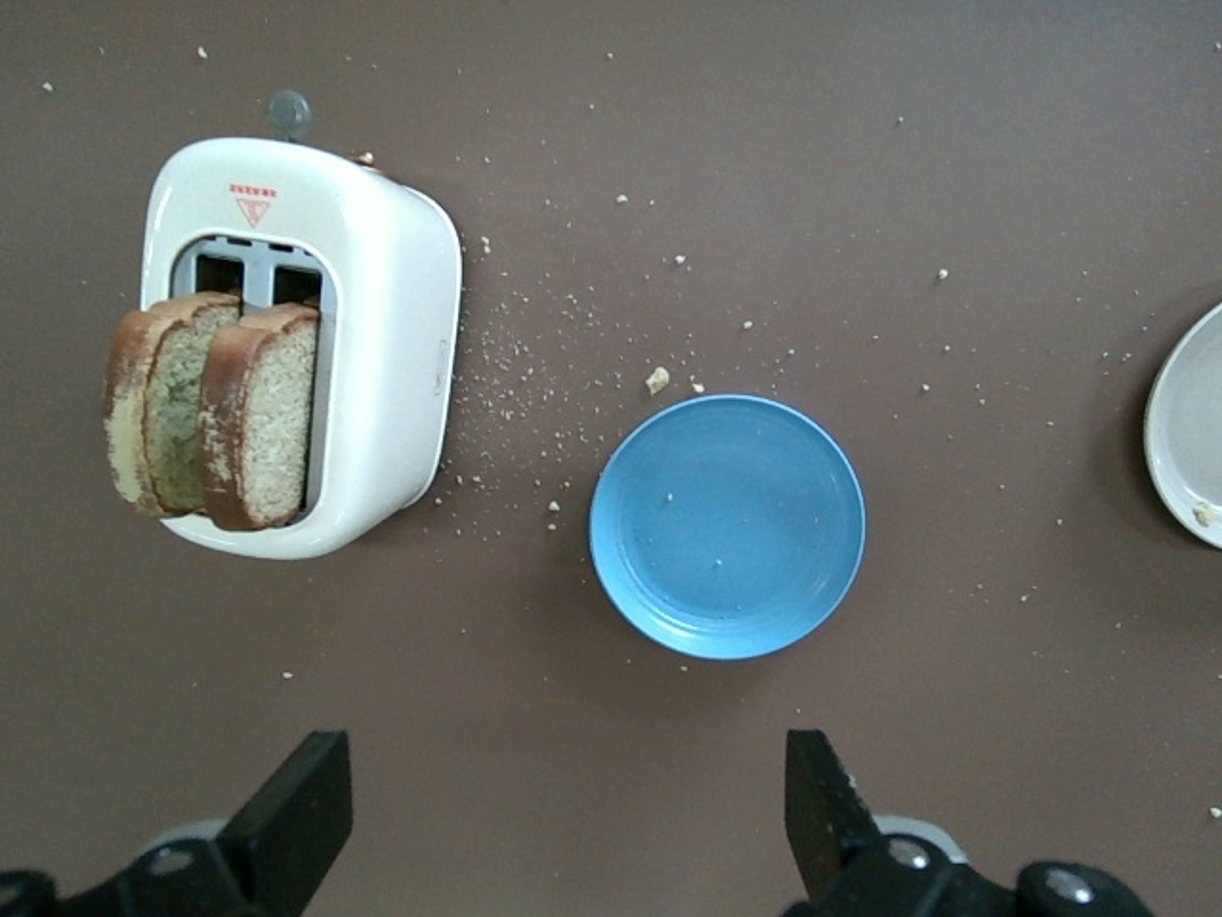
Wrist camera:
Q1. With the gripper camera fixed, should the bread slice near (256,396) be shifted right or left to centre it horizontally?
A1. right

Q2. Compared with the blue plate near (728,514), is the white toaster down or up in the picture?
A2. up

Q3. Is the blue plate near (728,514) too wide for the robot's fingers, which open to 120 mm?
A3. yes

Q4. When the bread slice is moved to the white toaster, is the motion up or down in the image?
A4. up

Q5. If the blue plate near (728,514) were pushed to the bread slice, would it move closer to the viewer or farther from the viewer?
A5. closer

Q6. depth check: moving the white toaster to the blue plate near (728,514), does it go closer to the camera or farther from it?
A6. farther

Q7. in the image, relative to the white toaster, is the blue plate near (728,514) left or right?
A7. right

